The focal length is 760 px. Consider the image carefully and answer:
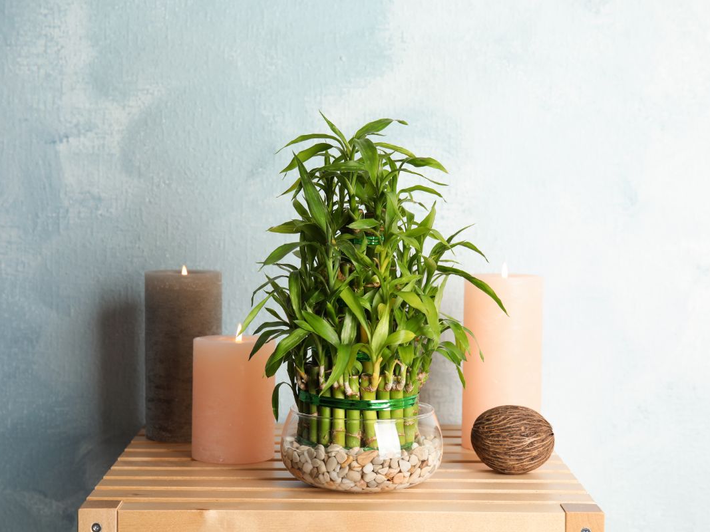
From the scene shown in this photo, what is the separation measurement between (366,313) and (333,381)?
0.08 meters

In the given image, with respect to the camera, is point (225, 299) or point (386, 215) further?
point (225, 299)

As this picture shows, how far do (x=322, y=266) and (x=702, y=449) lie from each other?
0.64 meters

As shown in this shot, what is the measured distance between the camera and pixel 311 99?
103 cm

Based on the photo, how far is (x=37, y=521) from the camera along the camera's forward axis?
104 centimetres

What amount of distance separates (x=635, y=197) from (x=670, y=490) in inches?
16.2

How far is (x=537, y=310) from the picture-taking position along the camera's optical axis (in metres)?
0.91

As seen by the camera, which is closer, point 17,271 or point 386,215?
point 386,215

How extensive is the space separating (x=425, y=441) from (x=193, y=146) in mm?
510

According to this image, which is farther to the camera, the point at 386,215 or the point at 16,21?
the point at 16,21

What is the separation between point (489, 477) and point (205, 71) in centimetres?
63

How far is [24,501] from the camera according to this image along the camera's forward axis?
40.9 inches

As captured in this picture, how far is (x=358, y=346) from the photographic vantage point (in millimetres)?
740

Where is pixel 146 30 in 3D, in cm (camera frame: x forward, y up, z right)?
(101, 31, -28)

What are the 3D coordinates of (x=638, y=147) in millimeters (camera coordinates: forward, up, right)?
(1042, 161, 387)

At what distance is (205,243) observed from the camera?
3.40 feet

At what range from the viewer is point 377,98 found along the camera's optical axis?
1026 mm

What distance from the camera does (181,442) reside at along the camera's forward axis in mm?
937

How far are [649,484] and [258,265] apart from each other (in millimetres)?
622

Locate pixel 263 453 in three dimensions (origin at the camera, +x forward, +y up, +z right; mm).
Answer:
(868, -214, -104)

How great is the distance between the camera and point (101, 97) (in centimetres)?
102
